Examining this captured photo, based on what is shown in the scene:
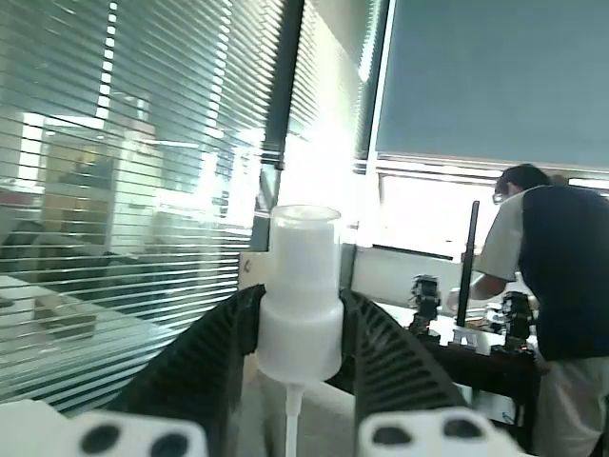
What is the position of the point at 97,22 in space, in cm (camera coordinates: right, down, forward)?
(-34.5, -34.8, 74.2)

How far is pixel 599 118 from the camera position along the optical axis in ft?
6.66

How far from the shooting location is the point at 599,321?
123.5 centimetres

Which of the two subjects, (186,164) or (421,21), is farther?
(421,21)

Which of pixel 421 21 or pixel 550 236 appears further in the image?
pixel 421 21

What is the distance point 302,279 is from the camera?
12.0 cm

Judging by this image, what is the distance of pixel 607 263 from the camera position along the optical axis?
1267mm

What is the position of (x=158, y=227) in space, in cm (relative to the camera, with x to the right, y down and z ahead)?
(-30.9, 0.3, 94.7)

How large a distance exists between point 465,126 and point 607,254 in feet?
3.78

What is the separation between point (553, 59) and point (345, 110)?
44.91 inches

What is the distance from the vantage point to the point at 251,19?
1.12 meters

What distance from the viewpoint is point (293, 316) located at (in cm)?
12.1

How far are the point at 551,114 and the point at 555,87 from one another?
0.13 m

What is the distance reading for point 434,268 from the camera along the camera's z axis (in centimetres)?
249.5

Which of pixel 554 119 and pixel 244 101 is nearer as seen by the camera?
pixel 244 101

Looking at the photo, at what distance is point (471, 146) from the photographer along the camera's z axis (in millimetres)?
2244

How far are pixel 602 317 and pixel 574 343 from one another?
0.351ft
